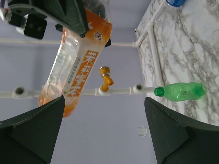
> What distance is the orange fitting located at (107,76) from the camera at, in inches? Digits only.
18.4
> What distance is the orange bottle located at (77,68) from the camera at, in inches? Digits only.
7.5
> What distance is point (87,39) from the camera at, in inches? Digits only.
6.8
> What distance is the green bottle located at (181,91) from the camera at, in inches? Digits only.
15.8
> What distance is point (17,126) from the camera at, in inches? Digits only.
2.9
